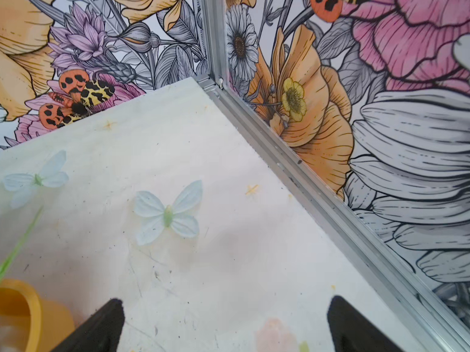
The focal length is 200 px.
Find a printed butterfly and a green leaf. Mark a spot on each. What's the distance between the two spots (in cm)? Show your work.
Printed butterfly: pixel (89, 91), depth ~ 42.3 cm
Green leaf: pixel (304, 351), depth ~ 19.8 cm
Difference in the image plane ~ 48.9 cm
Depth difference = 42.3 - 19.8 = 22.5 cm
Distance = sqrt(difference in the image plane**2 + depth difference**2) = sqrt(48.9**2 + 22.5**2) = 53.8 cm
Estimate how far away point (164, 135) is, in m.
0.38
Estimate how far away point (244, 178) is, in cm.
31.1
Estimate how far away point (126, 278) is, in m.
0.25
